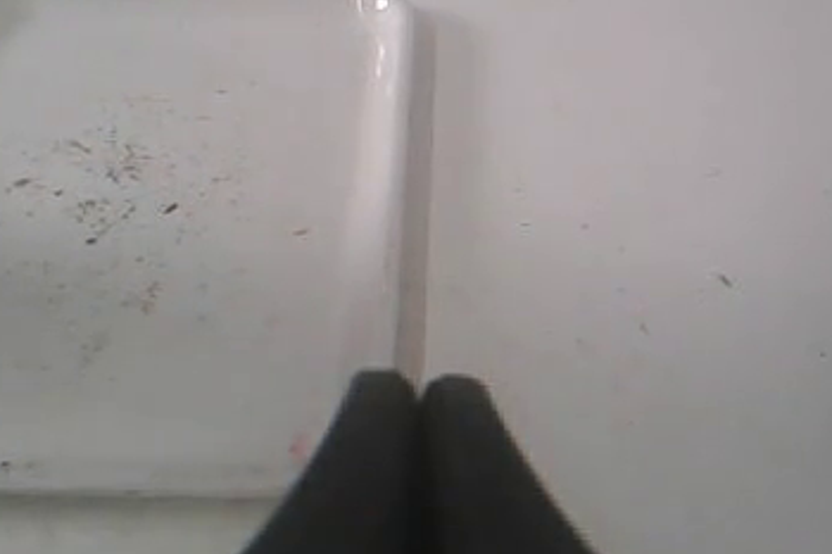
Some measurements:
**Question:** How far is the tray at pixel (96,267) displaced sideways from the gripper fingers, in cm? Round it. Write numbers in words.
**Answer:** Ten centimetres left

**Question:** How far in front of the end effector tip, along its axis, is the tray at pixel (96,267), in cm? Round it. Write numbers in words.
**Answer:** Twenty-four centimetres

